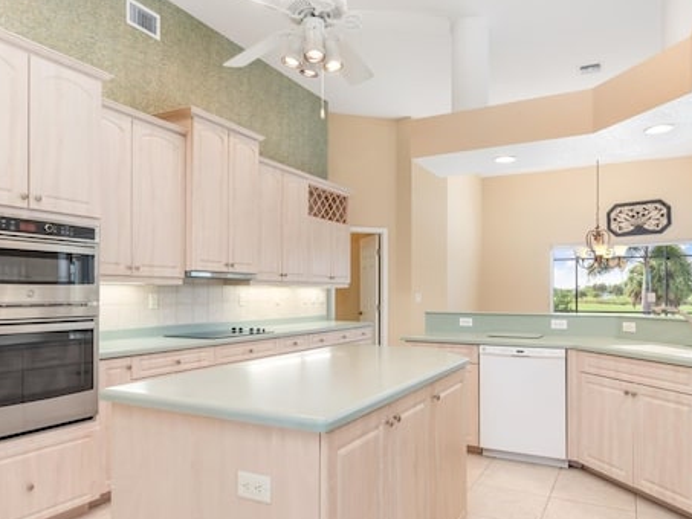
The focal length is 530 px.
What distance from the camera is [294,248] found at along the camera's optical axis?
5326 millimetres

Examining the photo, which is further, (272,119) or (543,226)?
(543,226)

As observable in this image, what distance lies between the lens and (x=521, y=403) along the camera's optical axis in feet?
12.7

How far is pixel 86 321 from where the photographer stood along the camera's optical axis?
296cm

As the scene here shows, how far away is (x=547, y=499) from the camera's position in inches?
126

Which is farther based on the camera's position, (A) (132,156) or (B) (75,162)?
(A) (132,156)

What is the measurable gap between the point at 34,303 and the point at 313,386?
1.66m

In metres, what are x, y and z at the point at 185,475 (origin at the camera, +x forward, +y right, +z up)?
(1.70, -0.50, -0.67)

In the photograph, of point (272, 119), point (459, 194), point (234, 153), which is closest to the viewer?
point (234, 153)

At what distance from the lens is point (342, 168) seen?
672cm

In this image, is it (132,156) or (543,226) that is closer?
(132,156)

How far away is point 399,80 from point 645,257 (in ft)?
16.9

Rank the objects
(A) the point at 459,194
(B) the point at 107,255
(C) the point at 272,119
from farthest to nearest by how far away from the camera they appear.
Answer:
(A) the point at 459,194 > (C) the point at 272,119 > (B) the point at 107,255

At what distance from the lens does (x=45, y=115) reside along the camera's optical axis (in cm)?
277

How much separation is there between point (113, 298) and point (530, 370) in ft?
9.89

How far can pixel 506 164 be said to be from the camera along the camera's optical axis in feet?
14.2

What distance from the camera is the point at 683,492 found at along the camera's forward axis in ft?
9.62

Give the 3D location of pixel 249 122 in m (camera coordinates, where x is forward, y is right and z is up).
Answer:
(5.18, -0.93, 1.33)

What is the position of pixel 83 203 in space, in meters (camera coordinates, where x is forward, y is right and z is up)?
(2.97, -1.44, 0.31)

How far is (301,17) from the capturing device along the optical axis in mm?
2365

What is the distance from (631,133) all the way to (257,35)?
10.5 ft

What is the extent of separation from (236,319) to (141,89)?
85.6 inches

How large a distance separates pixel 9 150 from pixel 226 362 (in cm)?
201
